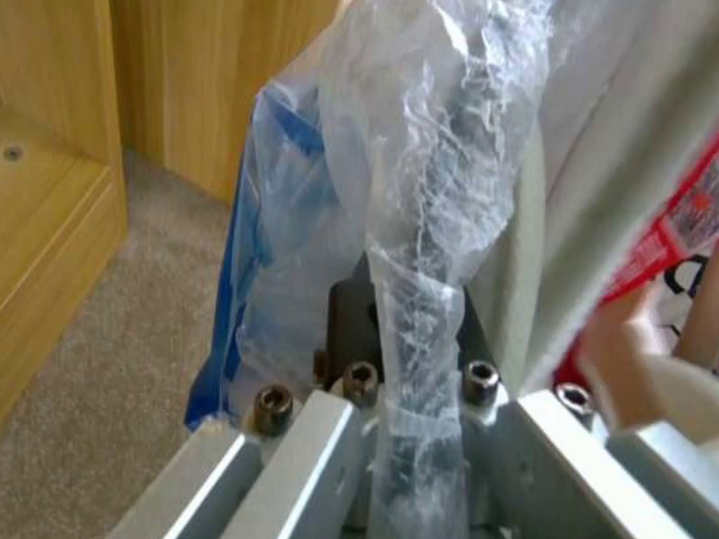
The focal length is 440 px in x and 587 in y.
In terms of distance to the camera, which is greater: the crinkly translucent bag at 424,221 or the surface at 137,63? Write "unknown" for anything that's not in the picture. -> The surface at 137,63.
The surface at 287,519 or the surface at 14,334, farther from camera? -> The surface at 14,334.
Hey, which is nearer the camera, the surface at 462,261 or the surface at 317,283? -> The surface at 462,261.
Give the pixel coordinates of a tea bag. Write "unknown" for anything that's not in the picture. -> unknown
